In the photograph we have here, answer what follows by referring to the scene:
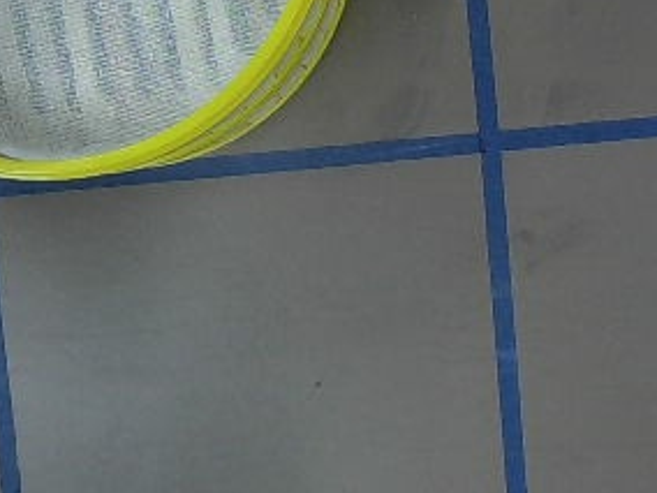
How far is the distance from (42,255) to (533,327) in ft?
0.78

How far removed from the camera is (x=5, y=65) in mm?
440

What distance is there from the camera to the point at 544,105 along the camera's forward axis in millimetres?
501

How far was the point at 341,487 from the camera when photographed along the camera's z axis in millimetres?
530

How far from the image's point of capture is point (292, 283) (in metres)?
0.52

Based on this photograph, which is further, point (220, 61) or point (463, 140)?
point (463, 140)

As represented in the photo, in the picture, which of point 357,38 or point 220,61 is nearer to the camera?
point 220,61

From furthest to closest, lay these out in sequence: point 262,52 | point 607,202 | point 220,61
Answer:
point 607,202
point 220,61
point 262,52

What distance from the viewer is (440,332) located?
51.8 centimetres

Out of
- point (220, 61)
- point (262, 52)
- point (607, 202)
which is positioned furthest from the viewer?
point (607, 202)

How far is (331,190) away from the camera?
0.51 meters

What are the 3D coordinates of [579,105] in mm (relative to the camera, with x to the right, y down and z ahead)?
(120, -67, 500)

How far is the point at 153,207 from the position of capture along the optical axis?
1.711 feet

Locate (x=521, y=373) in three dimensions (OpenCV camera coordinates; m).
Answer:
(0.094, 0.062, 0.517)

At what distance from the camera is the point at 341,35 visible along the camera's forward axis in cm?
50.5

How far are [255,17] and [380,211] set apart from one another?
0.13 meters

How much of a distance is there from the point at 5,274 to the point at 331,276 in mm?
155

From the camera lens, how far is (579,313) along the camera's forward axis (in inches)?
20.13

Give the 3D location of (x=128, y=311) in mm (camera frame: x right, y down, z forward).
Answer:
(-95, 31, 528)

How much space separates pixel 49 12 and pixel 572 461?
0.32m

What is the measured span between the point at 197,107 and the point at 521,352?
0.20 metres

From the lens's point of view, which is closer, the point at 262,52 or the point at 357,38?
the point at 262,52

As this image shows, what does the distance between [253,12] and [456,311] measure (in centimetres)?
17.9
